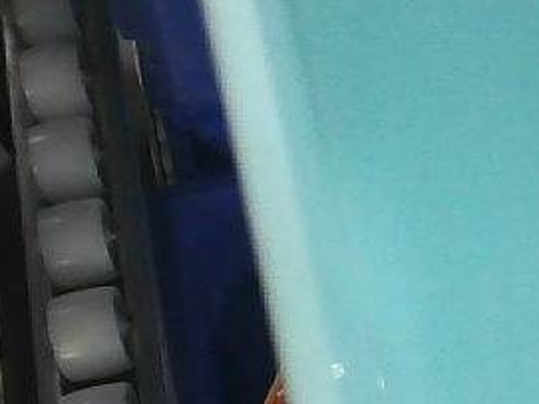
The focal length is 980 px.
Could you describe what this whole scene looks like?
A smooth, pale turquoise surface with a lighter rounded edge fills the right side of the view. On the left, a line of grey-white rollers sits in a dark frame, with deep blue shapes in the shadowy gap between. The picture is a close-up and rather blurry.

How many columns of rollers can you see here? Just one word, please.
One

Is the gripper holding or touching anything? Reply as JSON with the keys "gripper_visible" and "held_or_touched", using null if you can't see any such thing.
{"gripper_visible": false, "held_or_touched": null}

